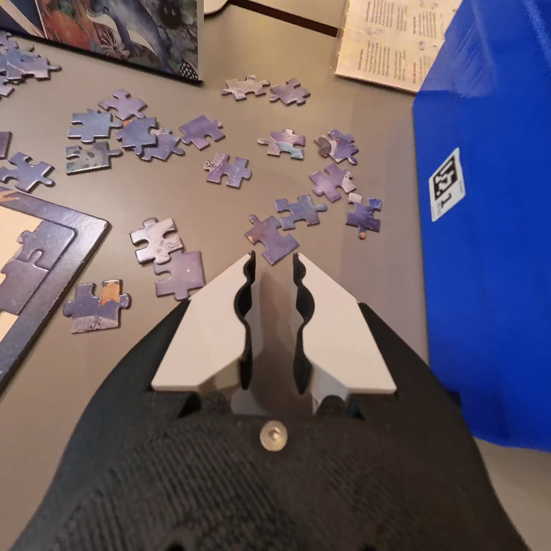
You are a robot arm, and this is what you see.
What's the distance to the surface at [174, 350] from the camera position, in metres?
0.073 metres

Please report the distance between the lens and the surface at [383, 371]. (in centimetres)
6.7 centimetres

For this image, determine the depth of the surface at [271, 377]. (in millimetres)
142 millimetres

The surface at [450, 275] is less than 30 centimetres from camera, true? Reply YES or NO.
YES

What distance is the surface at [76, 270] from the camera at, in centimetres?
15.3 centimetres

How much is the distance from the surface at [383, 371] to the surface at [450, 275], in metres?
0.109 metres

